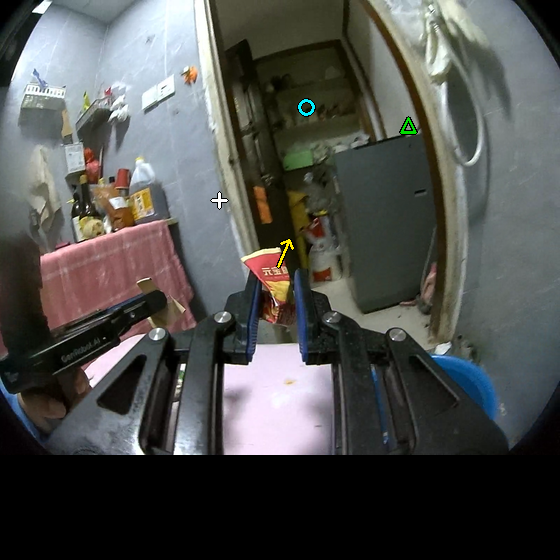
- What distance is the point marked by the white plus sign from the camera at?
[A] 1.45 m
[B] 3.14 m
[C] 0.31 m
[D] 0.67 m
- [D] 0.67 m
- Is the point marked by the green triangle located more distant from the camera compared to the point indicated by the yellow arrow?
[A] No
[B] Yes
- [A] No
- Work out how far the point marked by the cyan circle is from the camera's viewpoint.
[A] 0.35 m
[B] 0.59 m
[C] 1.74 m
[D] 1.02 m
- [C] 1.74 m
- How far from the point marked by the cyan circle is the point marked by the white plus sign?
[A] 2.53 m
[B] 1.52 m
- [B] 1.52 m
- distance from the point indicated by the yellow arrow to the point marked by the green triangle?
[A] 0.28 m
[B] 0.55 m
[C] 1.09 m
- [C] 1.09 m
